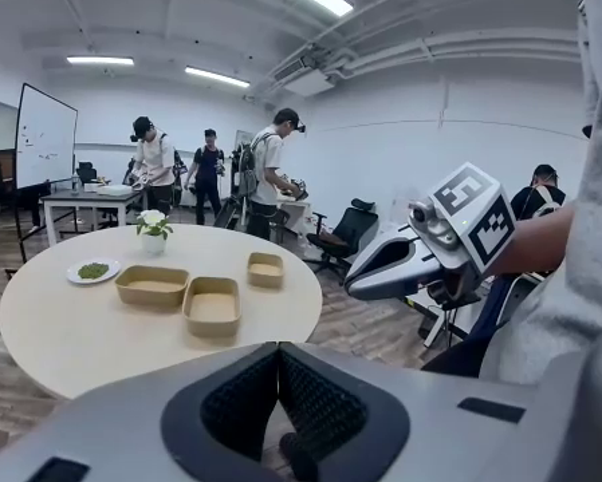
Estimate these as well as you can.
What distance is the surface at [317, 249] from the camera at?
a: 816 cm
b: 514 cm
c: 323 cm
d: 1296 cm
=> c
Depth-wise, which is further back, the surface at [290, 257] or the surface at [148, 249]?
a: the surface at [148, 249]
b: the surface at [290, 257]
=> b
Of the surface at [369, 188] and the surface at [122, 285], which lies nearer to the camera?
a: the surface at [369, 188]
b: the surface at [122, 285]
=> b
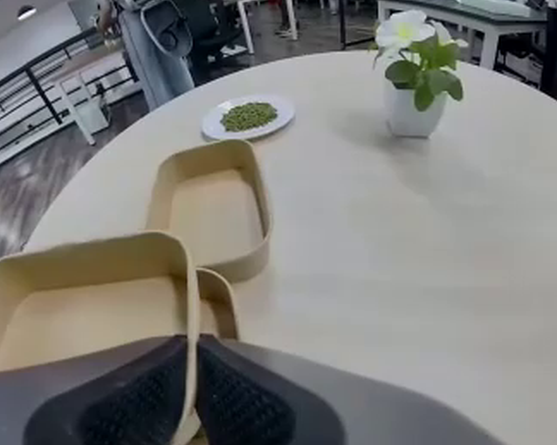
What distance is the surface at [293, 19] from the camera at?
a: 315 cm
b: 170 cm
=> a
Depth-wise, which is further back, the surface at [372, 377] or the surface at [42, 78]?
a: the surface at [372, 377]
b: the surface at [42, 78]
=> b
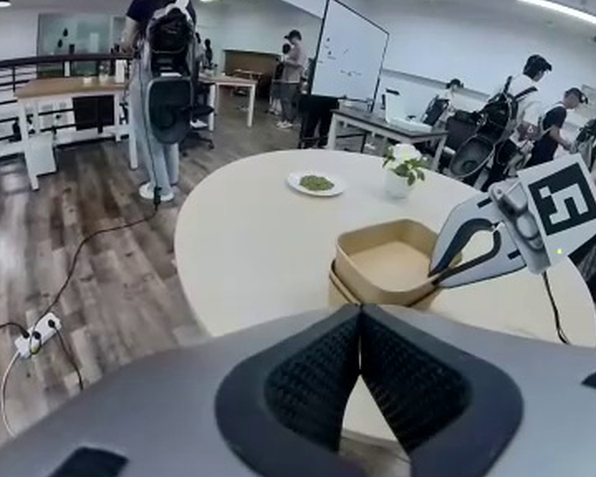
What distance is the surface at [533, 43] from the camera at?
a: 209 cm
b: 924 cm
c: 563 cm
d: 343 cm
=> a
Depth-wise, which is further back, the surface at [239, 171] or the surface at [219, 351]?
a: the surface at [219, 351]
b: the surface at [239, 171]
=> b
